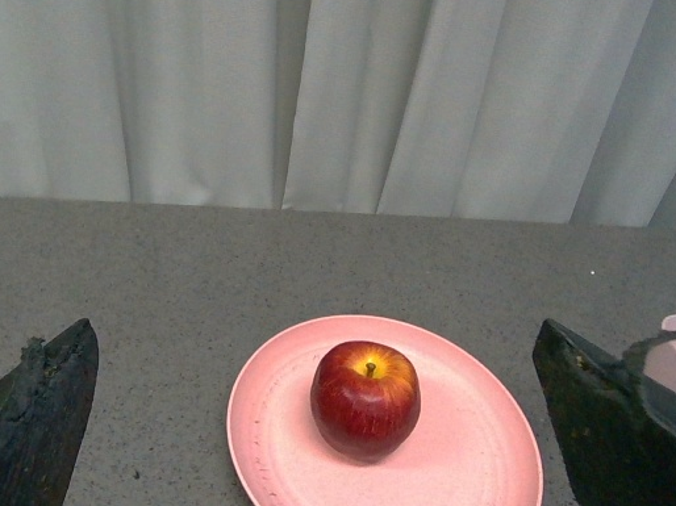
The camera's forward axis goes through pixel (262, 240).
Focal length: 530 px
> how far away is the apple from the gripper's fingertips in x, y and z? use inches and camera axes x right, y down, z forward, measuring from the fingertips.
(2.3, 3.3, 9.8)
